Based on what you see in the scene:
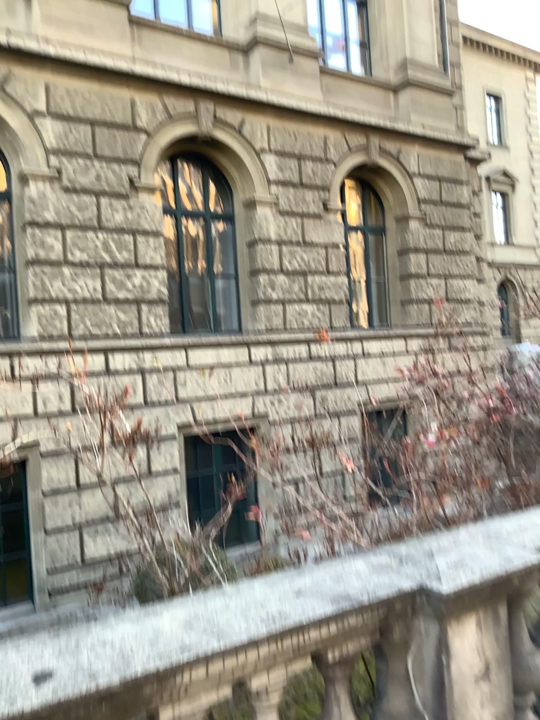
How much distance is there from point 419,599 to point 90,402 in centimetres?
116

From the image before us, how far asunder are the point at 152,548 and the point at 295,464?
64 cm

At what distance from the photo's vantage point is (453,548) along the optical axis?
200 cm

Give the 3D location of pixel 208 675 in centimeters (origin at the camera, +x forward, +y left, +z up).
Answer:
(143, 15, -77)

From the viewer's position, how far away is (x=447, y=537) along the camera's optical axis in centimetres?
213

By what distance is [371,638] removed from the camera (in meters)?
1.73

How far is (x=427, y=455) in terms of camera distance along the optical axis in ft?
9.30

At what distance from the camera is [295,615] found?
5.06ft

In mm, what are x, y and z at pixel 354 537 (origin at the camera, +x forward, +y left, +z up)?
(2186, -314, -679)

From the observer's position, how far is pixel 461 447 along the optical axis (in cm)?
291

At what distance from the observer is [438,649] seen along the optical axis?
1871 mm

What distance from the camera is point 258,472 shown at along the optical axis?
2.18 metres

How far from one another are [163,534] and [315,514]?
0.59 m

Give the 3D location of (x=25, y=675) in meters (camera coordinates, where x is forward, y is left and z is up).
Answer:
(1.22, 0.50, -0.66)

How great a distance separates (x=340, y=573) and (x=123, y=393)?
2.86 ft

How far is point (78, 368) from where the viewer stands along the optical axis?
2344mm

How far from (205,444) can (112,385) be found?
533 mm

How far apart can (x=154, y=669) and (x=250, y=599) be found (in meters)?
0.35
